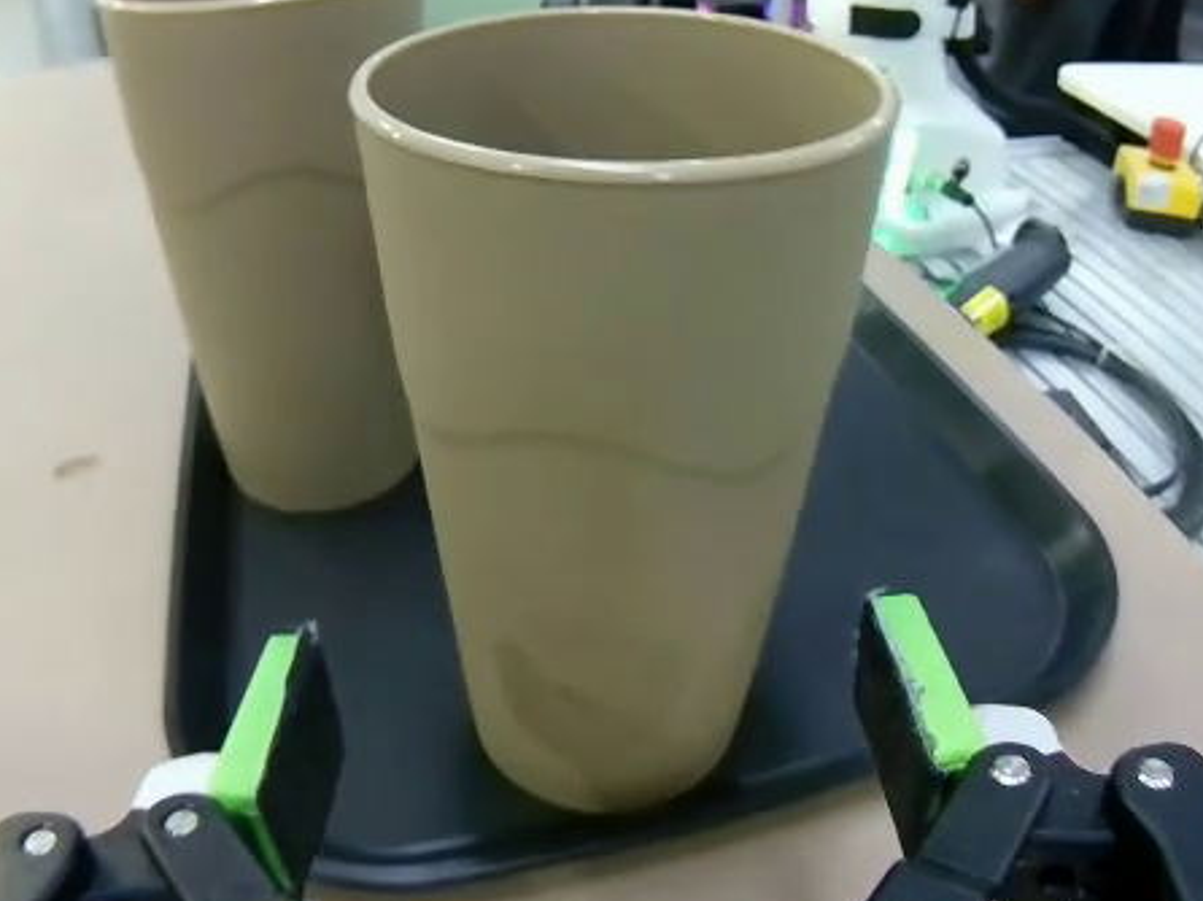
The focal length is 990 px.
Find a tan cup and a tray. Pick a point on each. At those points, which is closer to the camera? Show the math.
Tan cup: pixel (621, 198), depth ≈ 11.9 cm
Tray: pixel (945, 511), depth ≈ 28.7 cm
Depths: 11.9 < 28.7
Closer to the camera: tan cup
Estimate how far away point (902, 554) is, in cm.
27.4
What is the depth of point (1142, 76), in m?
0.96
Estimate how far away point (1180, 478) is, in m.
0.49
